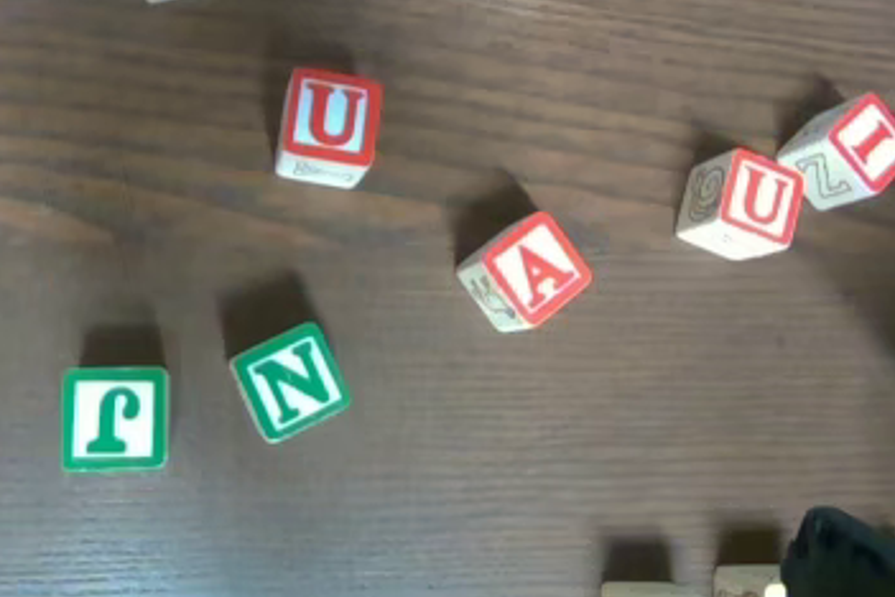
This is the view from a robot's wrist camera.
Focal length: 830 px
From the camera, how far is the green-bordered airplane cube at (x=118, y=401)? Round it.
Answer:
Approx. 10 inches.
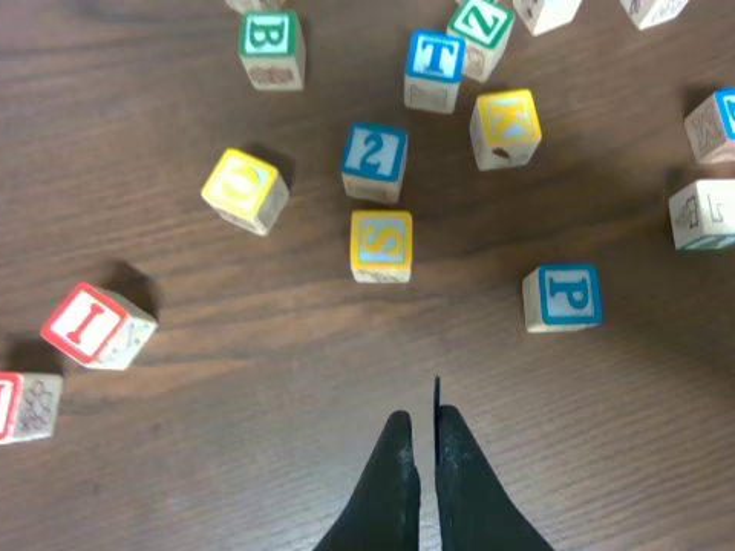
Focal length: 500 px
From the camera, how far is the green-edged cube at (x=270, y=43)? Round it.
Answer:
Approx. 10 inches.
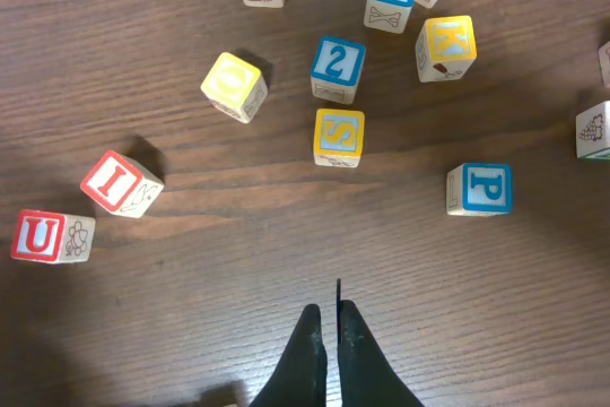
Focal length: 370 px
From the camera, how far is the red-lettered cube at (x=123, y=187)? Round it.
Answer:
Approx. 9 inches.
